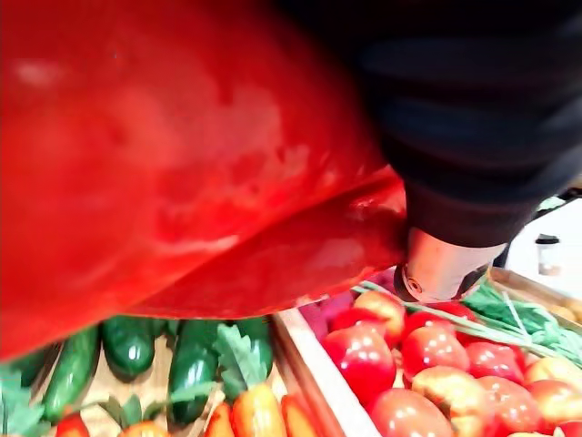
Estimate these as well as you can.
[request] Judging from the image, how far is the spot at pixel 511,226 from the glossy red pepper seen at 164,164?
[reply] Close to 8.1 centimeters.
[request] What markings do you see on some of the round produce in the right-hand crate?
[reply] Yellowish streaks and patches
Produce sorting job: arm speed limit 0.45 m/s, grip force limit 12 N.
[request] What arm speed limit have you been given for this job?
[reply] 0.45 m/s
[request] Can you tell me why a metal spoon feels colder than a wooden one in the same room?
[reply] Metal conducts heat away from the hand faster than wood does.
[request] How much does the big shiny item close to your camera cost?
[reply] I can't tell from the photo
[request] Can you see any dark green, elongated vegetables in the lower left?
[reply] Yes, several
